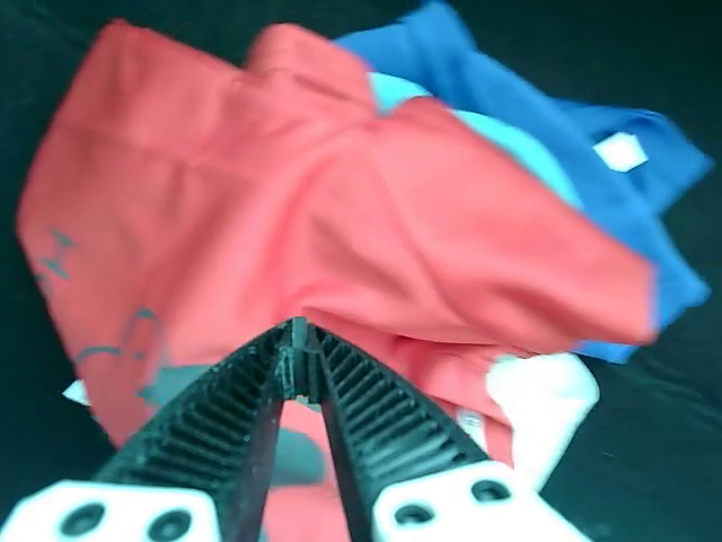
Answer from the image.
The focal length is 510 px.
Relative to the camera, the surface at (194, 426) sits at a depth of 3.6 inches.
Between the surface at (452, 521) and the surface at (612, 400), the nearer to the camera turns out to be the surface at (452, 521).
The surface at (452, 521) lies at a distance from the surface at (159, 484) of about 1.8 inches.
